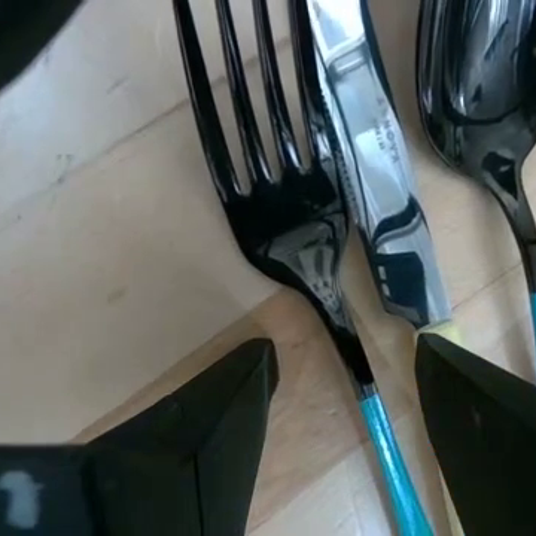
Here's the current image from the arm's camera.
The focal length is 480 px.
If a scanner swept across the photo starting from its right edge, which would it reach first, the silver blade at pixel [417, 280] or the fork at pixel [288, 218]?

The silver blade

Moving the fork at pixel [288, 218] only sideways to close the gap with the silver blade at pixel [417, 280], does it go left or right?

Right

